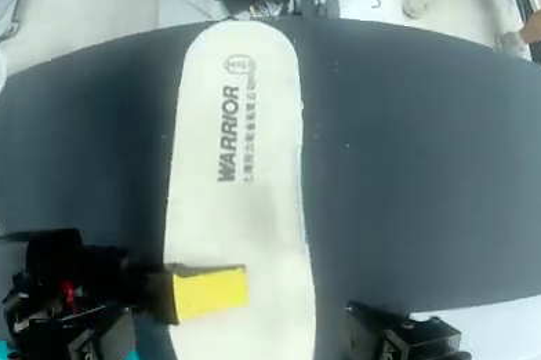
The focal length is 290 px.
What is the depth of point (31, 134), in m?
0.348
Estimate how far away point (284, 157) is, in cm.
14.5
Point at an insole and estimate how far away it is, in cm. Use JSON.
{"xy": [235, 211], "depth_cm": 14.9}
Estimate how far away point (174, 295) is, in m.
0.131
